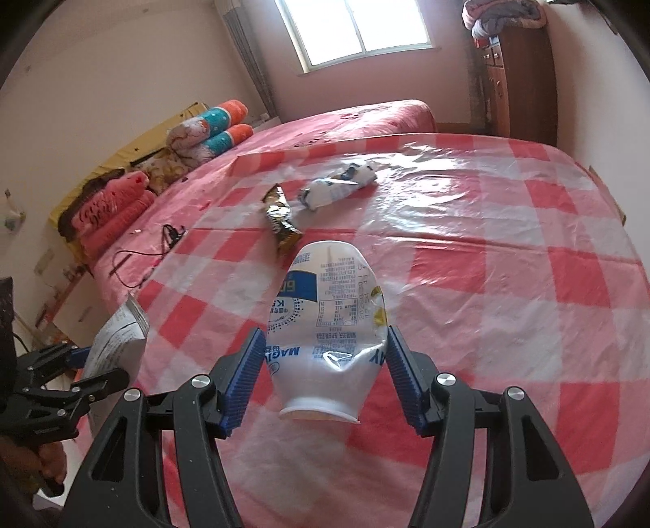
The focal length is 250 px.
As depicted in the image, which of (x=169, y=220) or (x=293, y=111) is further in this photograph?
(x=293, y=111)

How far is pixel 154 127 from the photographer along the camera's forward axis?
1.655 meters

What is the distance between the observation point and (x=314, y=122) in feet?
4.364

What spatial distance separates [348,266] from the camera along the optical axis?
5.04 inches

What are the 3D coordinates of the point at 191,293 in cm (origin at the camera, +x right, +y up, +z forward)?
(-14.9, -2.7, 24.7)

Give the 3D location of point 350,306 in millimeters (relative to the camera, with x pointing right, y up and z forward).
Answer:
(11, -18, 120)

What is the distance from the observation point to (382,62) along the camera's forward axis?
1.751 metres

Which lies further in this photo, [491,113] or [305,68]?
[305,68]

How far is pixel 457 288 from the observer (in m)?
0.153

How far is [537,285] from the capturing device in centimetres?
12.8

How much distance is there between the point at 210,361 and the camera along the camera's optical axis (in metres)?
0.174

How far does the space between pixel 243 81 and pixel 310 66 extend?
2.773ft

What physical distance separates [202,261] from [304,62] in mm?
2892

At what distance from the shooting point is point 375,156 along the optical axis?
1.092 feet

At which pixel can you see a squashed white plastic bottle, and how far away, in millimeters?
[329, 325], 115 millimeters

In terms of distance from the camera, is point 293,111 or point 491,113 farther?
point 293,111

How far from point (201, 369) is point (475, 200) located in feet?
0.941

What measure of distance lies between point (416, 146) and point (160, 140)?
2364 mm
